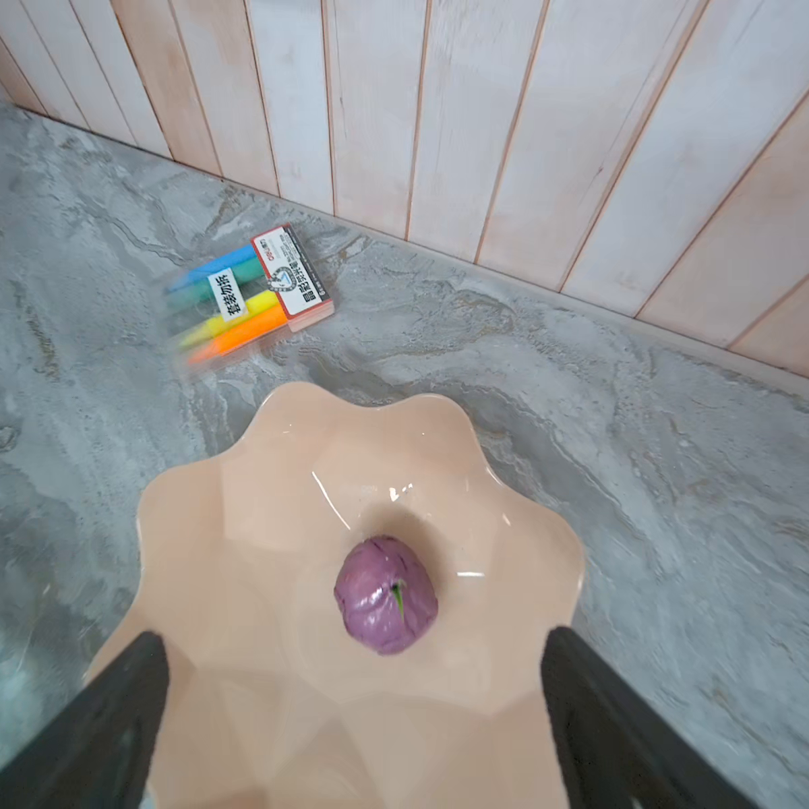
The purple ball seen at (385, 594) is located 15.3 cm from the end effector's fingertips.
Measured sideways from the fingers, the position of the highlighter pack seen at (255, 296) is 7.5 cm to the left.
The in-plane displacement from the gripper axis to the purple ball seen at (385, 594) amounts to 2.0 cm to the right and 10.7 cm down.
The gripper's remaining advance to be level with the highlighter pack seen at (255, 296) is 30.6 cm.
